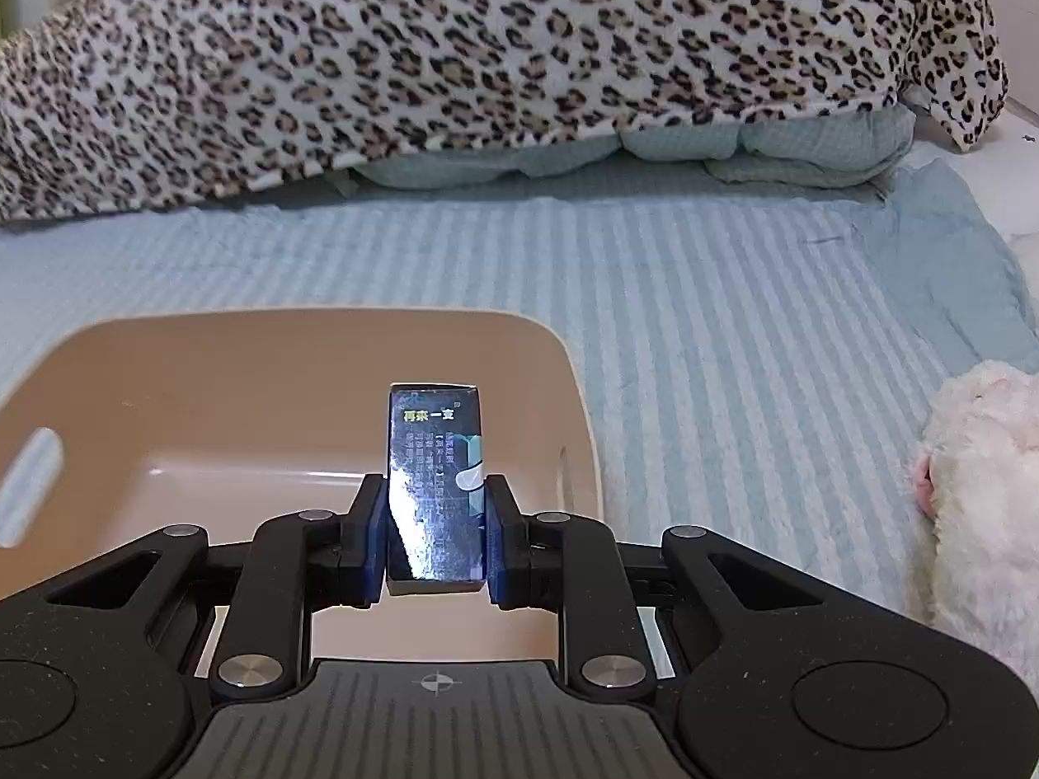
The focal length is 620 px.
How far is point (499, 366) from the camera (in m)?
0.321
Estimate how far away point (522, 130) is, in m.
0.593
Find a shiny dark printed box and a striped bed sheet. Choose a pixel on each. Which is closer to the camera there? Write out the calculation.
Shiny dark printed box: pixel (437, 471), depth ≈ 12.8 cm
Striped bed sheet: pixel (758, 382), depth ≈ 39.5 cm
Comparison: 12.8 < 39.5
Closer: shiny dark printed box
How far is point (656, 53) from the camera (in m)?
0.525
